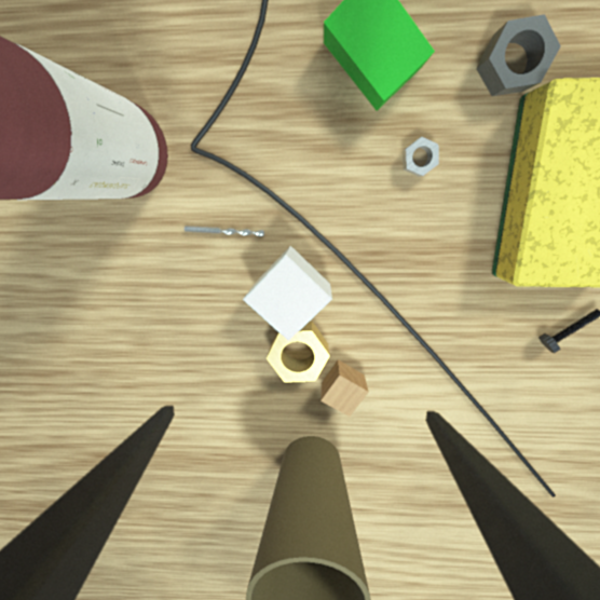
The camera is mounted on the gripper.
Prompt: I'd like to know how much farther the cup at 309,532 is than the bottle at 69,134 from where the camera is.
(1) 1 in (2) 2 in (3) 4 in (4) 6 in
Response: (2)

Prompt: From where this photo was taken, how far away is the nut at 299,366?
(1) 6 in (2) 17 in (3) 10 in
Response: (3)

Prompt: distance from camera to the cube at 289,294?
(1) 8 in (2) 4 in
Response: (1)

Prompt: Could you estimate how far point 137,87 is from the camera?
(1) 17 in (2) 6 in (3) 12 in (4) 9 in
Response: (4)

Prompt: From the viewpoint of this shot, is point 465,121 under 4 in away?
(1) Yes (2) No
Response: (2)

